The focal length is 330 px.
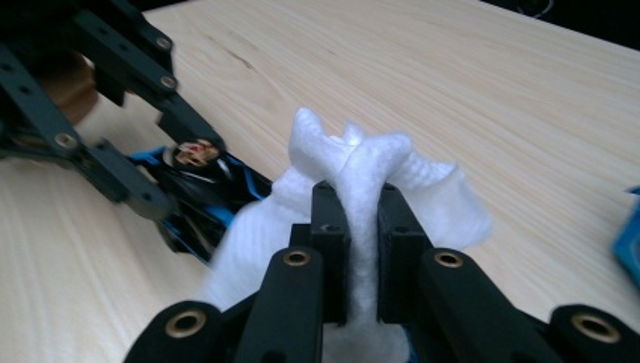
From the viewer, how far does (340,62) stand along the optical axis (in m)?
0.326

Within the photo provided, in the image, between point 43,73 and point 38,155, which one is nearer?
point 38,155

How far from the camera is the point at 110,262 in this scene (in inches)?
6.99

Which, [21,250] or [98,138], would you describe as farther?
[98,138]

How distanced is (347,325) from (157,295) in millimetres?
126

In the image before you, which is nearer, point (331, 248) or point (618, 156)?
point (331, 248)

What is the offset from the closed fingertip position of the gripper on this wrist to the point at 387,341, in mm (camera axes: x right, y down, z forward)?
(7, 32, -34)

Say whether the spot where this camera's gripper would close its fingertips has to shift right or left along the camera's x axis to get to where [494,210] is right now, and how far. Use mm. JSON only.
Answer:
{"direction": "right", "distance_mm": 100}

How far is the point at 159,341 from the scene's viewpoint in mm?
50

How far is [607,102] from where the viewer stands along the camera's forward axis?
283mm

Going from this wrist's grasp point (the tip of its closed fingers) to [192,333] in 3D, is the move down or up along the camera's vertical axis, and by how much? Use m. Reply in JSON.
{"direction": "down", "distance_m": 0.017}

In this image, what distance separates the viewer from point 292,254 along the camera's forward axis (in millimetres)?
68

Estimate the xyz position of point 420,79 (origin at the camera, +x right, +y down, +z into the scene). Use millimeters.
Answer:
(94, -95, 305)

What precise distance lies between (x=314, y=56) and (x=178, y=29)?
0.559 ft

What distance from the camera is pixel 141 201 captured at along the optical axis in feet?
0.431

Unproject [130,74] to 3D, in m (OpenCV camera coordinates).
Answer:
(-0.091, -0.051, 0.157)

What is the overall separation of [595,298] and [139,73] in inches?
9.82

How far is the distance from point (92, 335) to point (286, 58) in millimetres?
276

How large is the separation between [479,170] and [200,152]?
0.182 meters

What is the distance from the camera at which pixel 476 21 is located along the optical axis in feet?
1.301

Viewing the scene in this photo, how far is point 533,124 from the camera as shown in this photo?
0.856 ft

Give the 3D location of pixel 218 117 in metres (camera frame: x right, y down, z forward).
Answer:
(-0.082, -0.052, 0.265)

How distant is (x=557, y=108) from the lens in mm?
277

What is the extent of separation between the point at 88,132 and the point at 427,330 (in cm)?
28.2

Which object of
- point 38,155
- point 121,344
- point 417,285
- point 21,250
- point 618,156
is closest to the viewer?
point 417,285

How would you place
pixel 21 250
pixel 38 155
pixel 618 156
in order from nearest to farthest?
pixel 38 155, pixel 21 250, pixel 618 156

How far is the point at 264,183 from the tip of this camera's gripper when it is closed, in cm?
4.8
